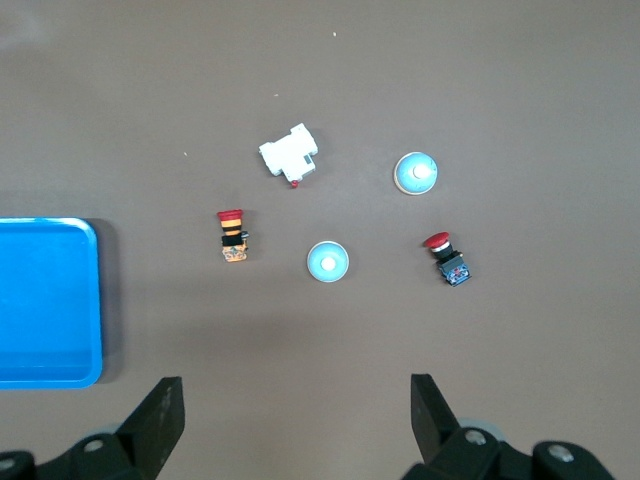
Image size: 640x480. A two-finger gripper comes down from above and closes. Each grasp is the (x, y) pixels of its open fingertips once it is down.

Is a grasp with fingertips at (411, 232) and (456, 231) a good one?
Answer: No

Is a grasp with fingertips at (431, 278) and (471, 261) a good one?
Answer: Yes

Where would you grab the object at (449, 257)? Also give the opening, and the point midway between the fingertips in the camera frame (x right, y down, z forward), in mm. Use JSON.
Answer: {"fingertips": [[429, 267], [462, 249]], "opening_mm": 57, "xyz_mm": [190, 26, 596]}

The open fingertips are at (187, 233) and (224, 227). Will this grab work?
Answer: No

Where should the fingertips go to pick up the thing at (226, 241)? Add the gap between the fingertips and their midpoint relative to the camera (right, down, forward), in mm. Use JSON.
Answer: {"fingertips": [[218, 237], [256, 232]], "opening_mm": 59, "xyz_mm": [-131, -10, 596]}

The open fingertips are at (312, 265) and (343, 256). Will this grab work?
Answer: No

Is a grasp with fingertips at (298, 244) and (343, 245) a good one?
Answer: No

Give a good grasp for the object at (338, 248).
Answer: [[301, 263], [353, 259]]

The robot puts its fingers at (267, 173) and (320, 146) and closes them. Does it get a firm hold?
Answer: Yes

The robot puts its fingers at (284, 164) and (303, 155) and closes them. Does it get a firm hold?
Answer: No

